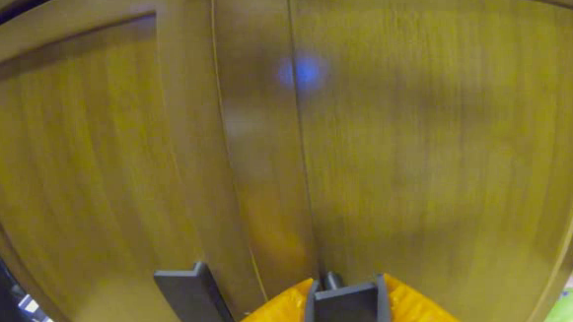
[request] Is the point at (244,240) farther from the camera than the point at (235,33), or is it the other way around?
[reply] point at (244,240)
[request] Distance of the point at (509,30) from the lens? Report lengths in millimeters. A rough figure will do.
[reply] 113
[request] Say the depth of the point at (568,24). Report lengths in millimeters. A rough figure will do.
[reply] 107
[request] The point at (568,24) is how far from the point at (509,30)? Report lengths in millimeters. A rough figure will do.
[reply] 50
[request] Tell me how far into the scene the point at (422,184) sits, measured from the camera. Report lengths in millimeters. A rough figure will do.
[reply] 145
[request] Measure how far the point at (300,83) and the point at (422,184) are from each other. Report lengths in millimeters. A rough figure will do.
[reply] 82
[request] Distance from the point at (235,33) to the point at (118,107)? Report lengths in millimeters. A rough figure will do.
[reply] 72
